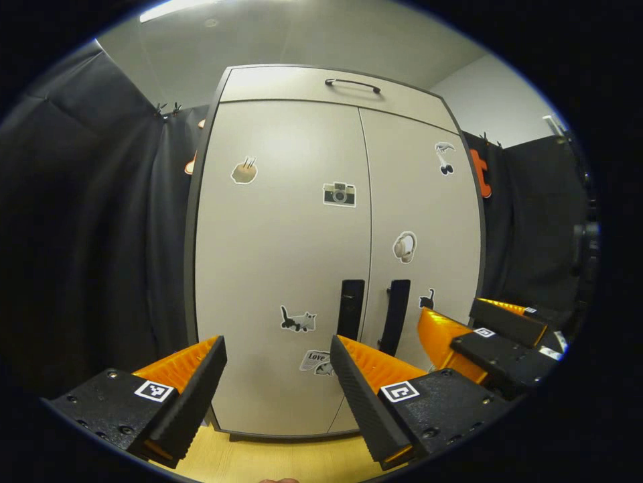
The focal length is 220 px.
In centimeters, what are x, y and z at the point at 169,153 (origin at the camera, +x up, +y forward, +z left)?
(39.0, 59.2, 55.0)

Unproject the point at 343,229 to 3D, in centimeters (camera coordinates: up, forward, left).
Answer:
(1.9, 28.4, -2.9)

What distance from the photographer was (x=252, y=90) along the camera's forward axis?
272mm

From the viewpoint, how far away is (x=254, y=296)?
258mm

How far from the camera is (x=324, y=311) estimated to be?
0.904 feet

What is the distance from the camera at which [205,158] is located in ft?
0.829

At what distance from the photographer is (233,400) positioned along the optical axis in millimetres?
248

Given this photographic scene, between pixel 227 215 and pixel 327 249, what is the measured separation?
0.461ft

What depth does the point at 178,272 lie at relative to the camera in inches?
23.59

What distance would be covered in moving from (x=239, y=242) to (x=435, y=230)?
29.5 cm

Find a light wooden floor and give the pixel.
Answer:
(266, 460)

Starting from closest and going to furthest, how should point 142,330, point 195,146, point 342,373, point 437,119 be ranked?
point 342,373
point 437,119
point 142,330
point 195,146

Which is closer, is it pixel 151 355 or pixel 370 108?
pixel 370 108

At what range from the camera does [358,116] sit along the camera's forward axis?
30.2 centimetres

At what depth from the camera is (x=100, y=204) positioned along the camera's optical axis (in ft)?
1.108

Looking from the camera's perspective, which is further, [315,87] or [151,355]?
[151,355]

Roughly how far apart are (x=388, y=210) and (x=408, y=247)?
67 millimetres

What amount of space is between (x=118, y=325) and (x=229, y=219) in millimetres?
610
